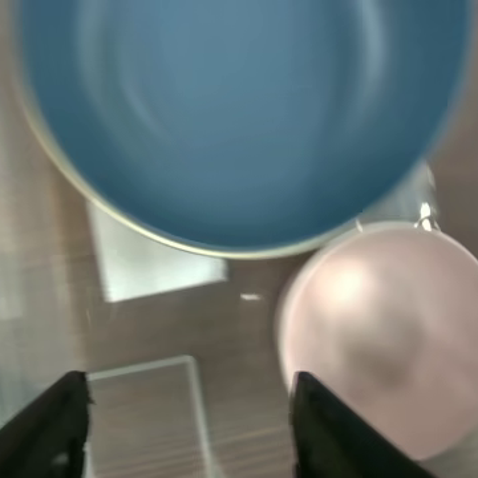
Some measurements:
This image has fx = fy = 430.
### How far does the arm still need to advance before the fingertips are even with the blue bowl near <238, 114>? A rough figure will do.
19 centimetres

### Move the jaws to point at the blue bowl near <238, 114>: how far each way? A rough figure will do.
Right 3 centimetres and up 3 centimetres

